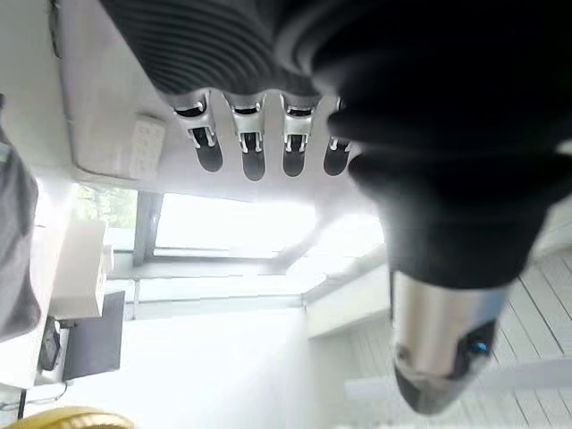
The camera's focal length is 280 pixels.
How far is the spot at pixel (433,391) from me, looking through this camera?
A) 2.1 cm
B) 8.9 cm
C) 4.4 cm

B

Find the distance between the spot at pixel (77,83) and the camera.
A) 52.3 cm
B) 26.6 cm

A

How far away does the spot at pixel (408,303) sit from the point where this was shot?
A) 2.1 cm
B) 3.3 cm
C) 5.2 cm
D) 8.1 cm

D

